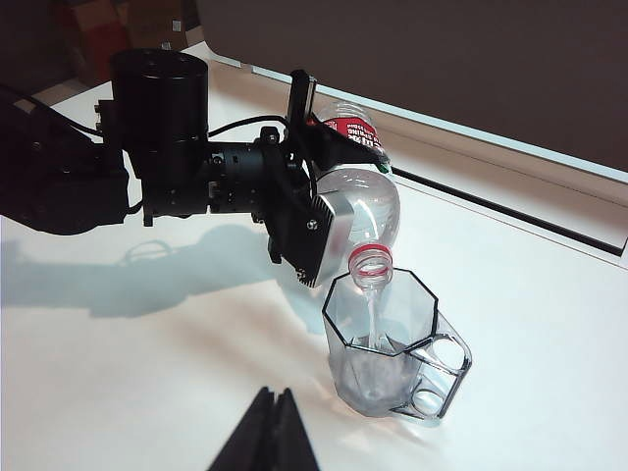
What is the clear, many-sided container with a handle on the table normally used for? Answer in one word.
Drinking

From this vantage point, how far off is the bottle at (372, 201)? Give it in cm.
30.5 centimeters

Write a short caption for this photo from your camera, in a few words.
Robot arm pouring water

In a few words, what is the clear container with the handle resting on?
A white table

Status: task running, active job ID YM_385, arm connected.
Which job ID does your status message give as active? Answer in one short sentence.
The active job ID is YM_385.

